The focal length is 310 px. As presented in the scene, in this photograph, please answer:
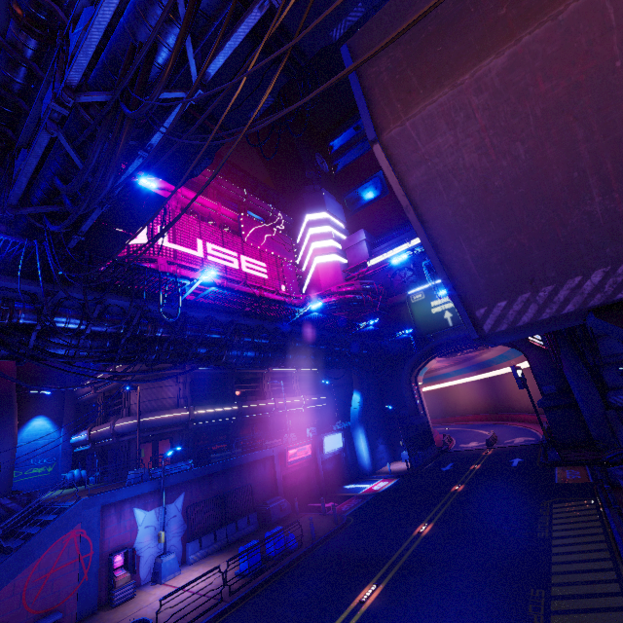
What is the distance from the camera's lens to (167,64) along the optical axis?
5.34 metres

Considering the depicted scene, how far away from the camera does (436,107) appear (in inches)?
204

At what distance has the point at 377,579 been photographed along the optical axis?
12.5 m

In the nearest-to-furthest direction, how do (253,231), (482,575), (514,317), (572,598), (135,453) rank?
(514,317)
(572,598)
(482,575)
(135,453)
(253,231)

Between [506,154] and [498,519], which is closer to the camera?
[506,154]

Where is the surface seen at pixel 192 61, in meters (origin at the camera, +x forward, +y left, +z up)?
(6.60, 2.53, 5.29)

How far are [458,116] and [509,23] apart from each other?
1.26m

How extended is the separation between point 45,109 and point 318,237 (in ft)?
134

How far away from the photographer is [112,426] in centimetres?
2472

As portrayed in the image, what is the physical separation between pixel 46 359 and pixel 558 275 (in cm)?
1587

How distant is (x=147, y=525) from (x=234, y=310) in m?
12.4

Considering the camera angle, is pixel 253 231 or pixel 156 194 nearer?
pixel 156 194

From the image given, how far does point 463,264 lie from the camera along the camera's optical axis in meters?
6.47

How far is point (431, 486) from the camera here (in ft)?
78.5

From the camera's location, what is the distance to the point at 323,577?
13.5m

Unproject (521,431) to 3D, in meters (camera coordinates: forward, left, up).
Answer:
(40.69, -27.40, -15.70)

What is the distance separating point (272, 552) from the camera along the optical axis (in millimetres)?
15922

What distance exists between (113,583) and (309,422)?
25991 millimetres

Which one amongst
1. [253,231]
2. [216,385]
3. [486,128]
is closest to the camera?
[486,128]

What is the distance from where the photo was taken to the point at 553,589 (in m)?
10.0

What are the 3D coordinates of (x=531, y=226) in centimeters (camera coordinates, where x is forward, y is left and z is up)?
(571, -403, 156)

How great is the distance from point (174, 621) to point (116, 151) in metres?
15.3

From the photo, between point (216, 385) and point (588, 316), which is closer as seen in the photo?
point (588, 316)
